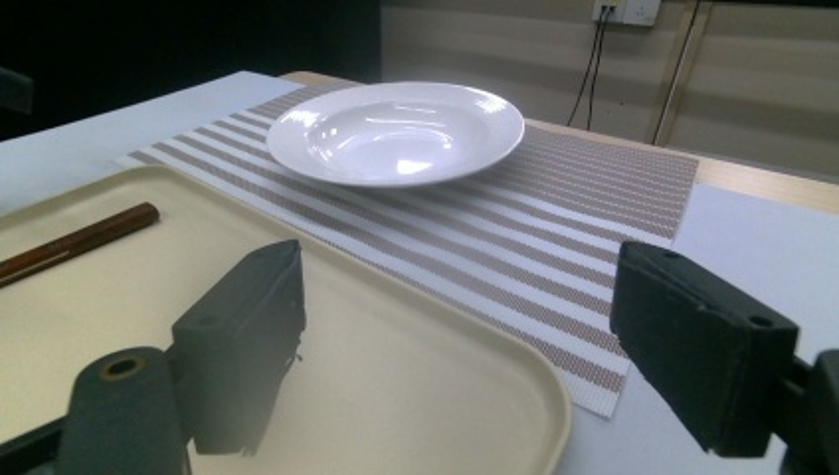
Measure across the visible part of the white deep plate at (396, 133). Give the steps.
Real size: about 20.3 cm
Edges: (268, 135), (521, 135)
Apparent size = 521 - 268 = 253 px
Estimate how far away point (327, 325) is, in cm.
22.4
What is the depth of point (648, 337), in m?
0.07
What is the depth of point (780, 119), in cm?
116.2
